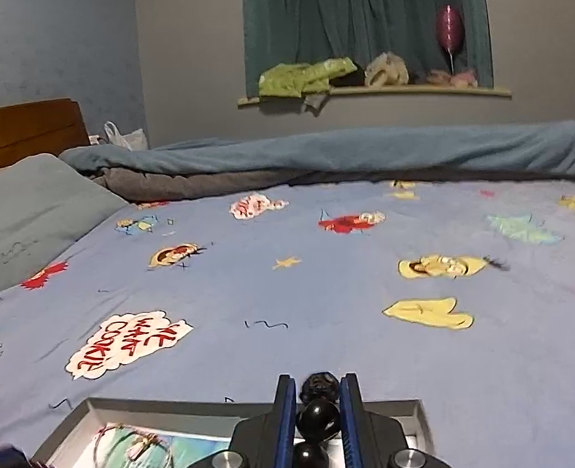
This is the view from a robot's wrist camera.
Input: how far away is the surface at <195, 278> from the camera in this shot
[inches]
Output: 23.6
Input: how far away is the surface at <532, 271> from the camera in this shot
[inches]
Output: 17.6
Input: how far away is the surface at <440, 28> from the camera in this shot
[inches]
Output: 89.3
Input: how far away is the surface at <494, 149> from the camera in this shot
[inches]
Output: 39.0
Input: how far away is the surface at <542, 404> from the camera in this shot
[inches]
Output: 9.0
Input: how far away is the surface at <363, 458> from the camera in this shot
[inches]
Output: 2.9
